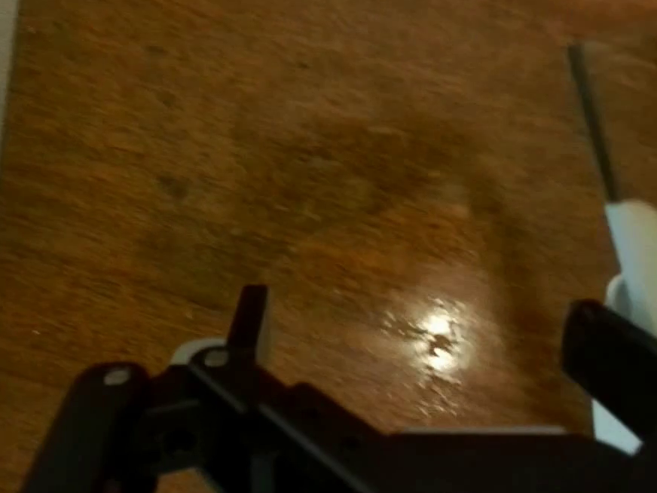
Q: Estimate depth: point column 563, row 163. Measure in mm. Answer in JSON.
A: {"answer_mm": 225}
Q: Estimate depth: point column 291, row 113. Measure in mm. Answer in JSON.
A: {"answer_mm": 226}
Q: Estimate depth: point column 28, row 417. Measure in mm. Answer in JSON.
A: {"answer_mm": 258}
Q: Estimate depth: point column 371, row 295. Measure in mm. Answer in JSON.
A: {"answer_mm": 239}
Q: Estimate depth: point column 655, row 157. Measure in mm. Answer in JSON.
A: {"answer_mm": 223}
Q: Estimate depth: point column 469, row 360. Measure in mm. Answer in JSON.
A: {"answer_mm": 242}
